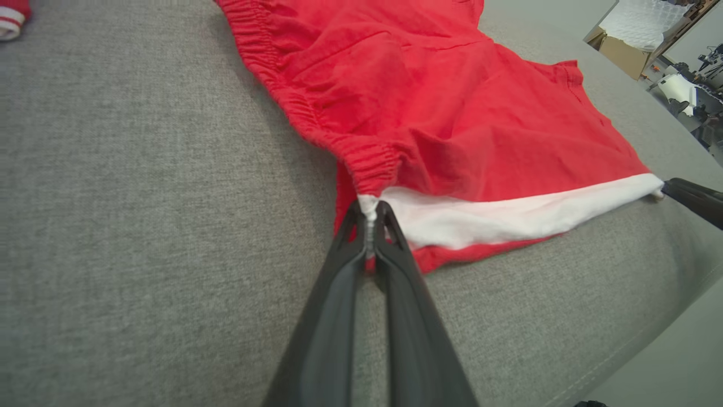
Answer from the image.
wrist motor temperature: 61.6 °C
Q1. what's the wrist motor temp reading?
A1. The wrist motor temperature is 61.6 °C.

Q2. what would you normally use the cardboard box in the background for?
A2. It's normally used for storing or shipping things.

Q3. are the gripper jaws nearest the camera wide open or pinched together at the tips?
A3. pinched together

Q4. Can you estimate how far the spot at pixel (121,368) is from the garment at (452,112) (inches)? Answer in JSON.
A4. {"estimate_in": 7.1}

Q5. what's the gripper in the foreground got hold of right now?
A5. edge of the red and white fabric

